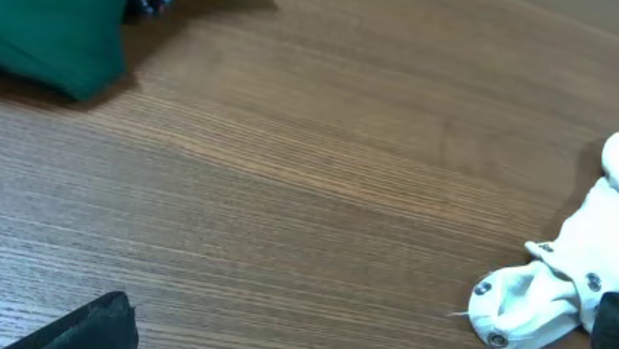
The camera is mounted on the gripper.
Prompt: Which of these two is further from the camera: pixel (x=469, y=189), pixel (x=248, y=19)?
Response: Pixel (x=248, y=19).

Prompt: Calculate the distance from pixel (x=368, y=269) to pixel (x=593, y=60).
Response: 15.7 in.

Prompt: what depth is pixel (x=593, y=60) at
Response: 18.6 in.

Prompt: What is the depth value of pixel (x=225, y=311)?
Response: 8.5 in.

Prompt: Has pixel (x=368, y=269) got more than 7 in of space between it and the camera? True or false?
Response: True.

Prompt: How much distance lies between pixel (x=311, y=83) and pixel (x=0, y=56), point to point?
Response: 6.9 in.

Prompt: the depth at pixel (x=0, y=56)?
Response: 9.9 in.

